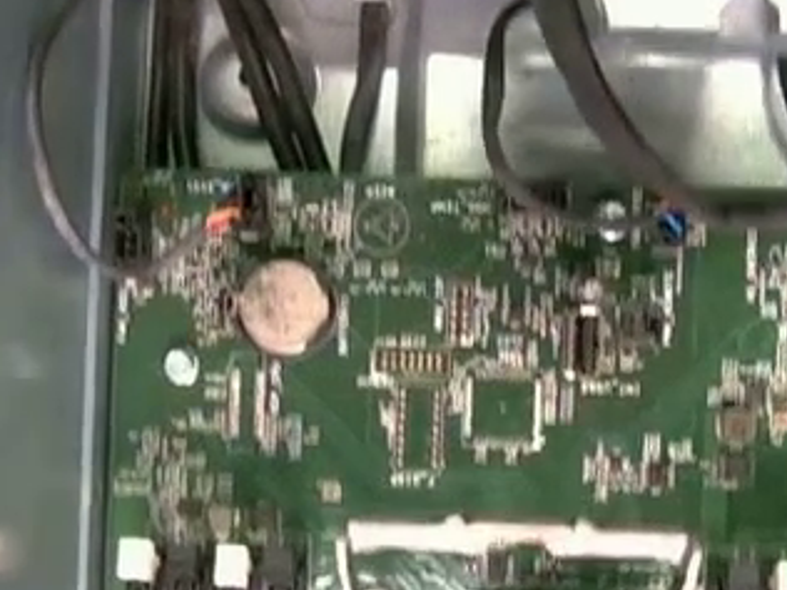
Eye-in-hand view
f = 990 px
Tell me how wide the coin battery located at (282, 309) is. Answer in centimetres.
2.0 centimetres
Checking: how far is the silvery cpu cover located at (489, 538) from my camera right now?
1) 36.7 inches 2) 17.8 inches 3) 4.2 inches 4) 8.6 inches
4) 8.6 inches
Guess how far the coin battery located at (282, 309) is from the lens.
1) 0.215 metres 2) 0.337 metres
1) 0.215 metres
